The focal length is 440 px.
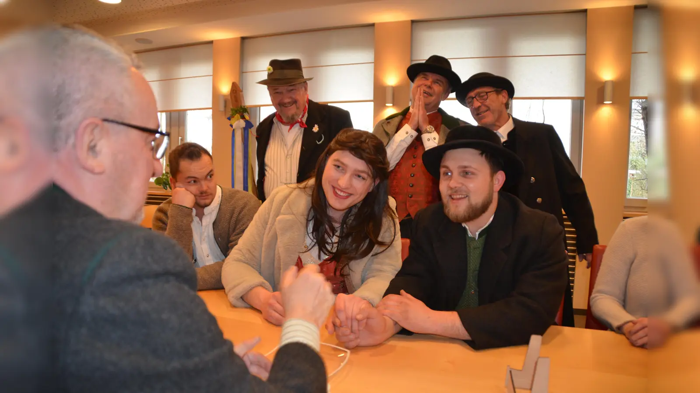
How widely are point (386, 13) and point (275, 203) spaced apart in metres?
3.78

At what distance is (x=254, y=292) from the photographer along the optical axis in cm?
169

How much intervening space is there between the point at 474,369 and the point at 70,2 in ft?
3.89

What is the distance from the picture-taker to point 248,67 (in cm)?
623

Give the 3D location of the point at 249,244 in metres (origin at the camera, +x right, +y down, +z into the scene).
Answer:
(-0.46, 0.22, 2.01)

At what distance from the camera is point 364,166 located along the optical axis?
1946 millimetres

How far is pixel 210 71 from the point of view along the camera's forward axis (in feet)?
21.3

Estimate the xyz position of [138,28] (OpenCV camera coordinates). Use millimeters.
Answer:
(-2861, -2286, 5996)

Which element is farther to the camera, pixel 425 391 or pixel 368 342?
pixel 368 342

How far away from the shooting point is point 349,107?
602 cm

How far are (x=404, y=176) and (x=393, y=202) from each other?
1.71 ft

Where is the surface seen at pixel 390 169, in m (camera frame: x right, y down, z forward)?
(0.25, -0.17, 2.72)

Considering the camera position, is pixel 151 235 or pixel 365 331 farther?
pixel 365 331

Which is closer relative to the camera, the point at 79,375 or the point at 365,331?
the point at 79,375

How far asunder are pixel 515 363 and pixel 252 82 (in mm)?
5721

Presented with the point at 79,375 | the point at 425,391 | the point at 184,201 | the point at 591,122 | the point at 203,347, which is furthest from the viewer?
the point at 591,122

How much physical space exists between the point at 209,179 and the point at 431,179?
1.29 m

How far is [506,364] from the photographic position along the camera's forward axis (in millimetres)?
1235

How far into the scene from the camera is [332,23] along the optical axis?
18.0 ft

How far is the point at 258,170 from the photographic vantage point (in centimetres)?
344

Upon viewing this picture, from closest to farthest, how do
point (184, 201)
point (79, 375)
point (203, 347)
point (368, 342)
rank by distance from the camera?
point (79, 375)
point (203, 347)
point (368, 342)
point (184, 201)

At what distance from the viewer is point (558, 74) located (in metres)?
4.97
